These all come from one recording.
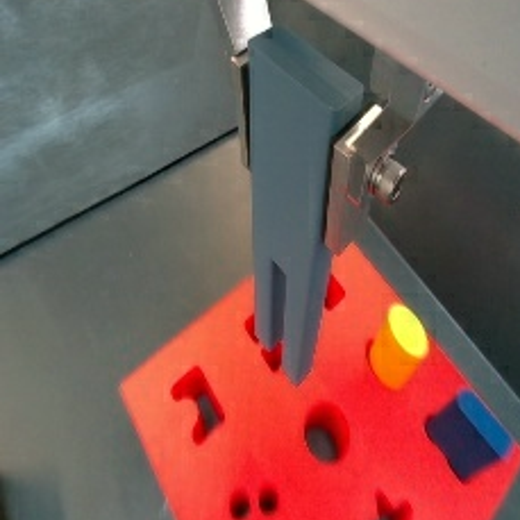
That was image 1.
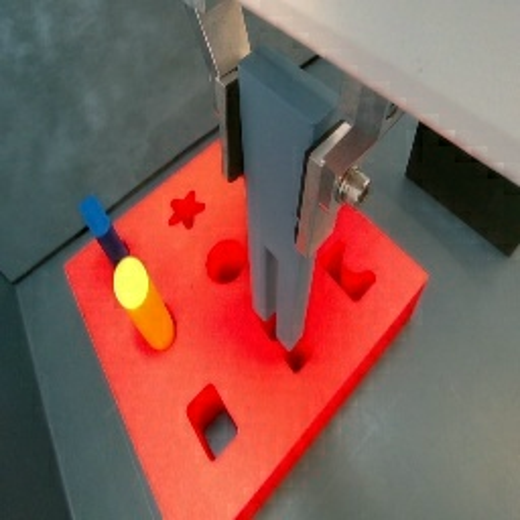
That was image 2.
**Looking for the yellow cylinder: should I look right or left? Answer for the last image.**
Left.

